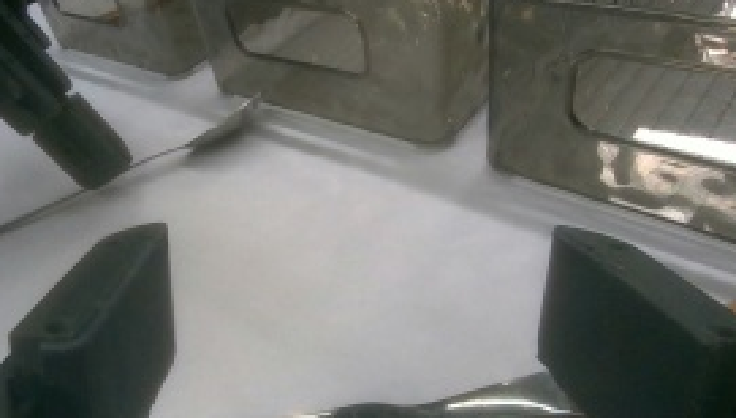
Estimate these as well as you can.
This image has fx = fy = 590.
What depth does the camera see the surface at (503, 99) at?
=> 229 millimetres
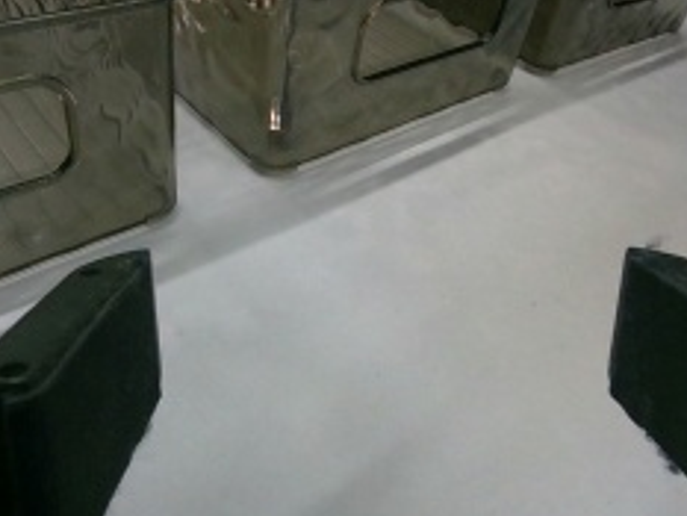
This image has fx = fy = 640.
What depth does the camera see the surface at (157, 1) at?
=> 164 millimetres
